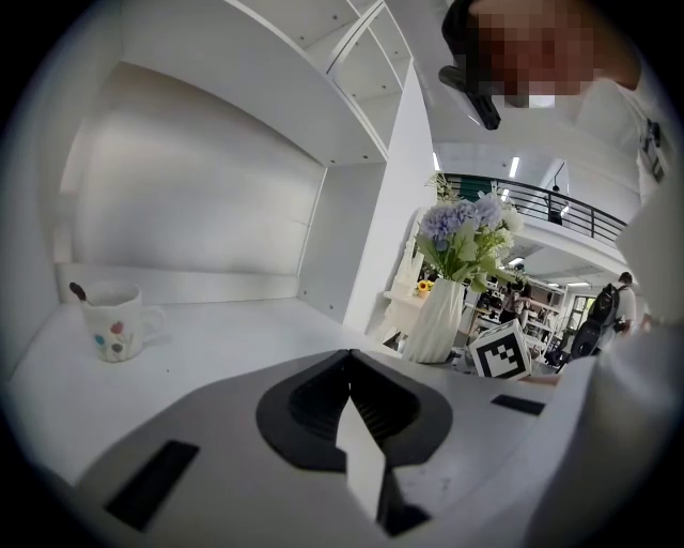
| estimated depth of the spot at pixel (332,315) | 51 centimetres |
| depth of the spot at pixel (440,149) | 364 centimetres |
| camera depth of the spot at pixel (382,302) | 131 centimetres |
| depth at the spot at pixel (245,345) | 27 centimetres |
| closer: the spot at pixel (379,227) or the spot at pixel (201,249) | the spot at pixel (201,249) |
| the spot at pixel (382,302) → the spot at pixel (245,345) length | 116 centimetres |
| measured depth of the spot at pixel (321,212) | 55 centimetres |
